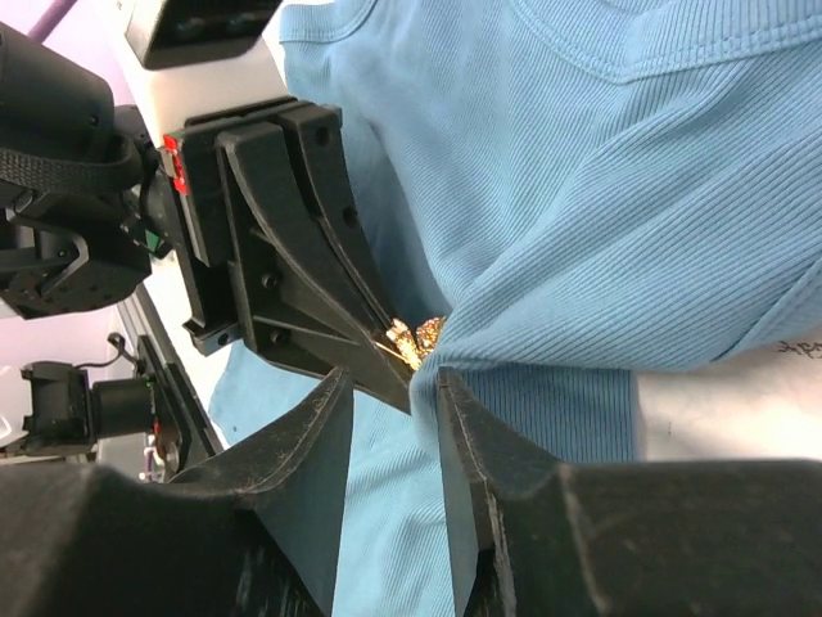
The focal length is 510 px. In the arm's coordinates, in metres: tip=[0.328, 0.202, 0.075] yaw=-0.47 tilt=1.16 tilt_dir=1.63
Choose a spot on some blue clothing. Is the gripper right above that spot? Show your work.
Blue clothing: pixel (586, 176)
Going straight down, the gripper lands at: (519, 367)
Error right in the picture: about 0.037 m
Error up in the picture: about 0.060 m
Picture right, in the arm's axes = (cos(yaw), sin(yaw)) = (cos(-0.47), sin(-0.47)) = (0.892, -0.453)
Picture up, in the arm's axes = (-sin(yaw), cos(yaw)) = (0.453, 0.892)
Move = error right * picture right + error up * picture up = 0.037 * (0.892, -0.453) + 0.060 * (0.453, 0.892) = (0.060, 0.037) m
New position = tip + move = (0.328, 0.202) + (0.060, 0.037) = (0.388, 0.239) m
Length of the move = sqrt(0.060^2 + 0.037^2) = 0.070 m
Lined up (within 0.02 m)? 0.070 >= 0.02, so no
